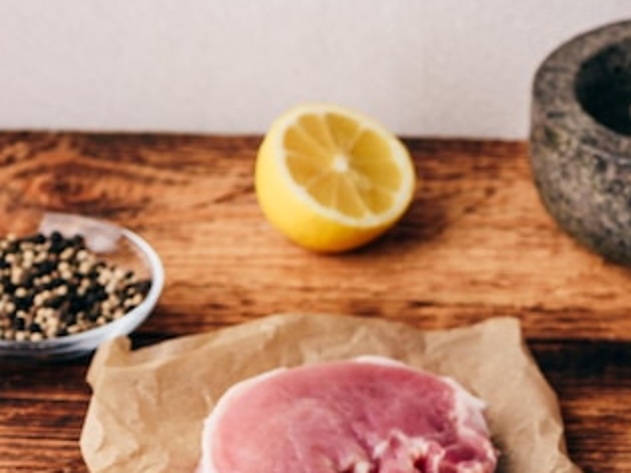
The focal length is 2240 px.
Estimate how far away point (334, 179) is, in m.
0.996
